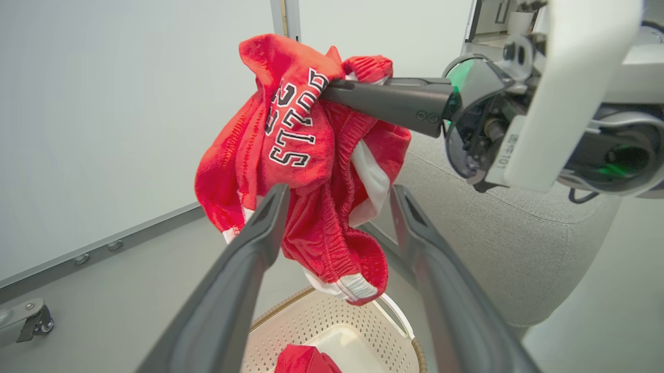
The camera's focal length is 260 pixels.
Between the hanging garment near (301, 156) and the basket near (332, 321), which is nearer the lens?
The hanging garment, it seems.

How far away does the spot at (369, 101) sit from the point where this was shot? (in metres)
0.142m, roughly.

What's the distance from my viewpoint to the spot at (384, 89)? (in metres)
Somewhere near 0.139m.

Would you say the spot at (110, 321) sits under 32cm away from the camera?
No

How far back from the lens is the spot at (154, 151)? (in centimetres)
The camera is 65.5cm from the spot at (154, 151).

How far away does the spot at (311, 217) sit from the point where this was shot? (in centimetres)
Roughly 16.7cm.

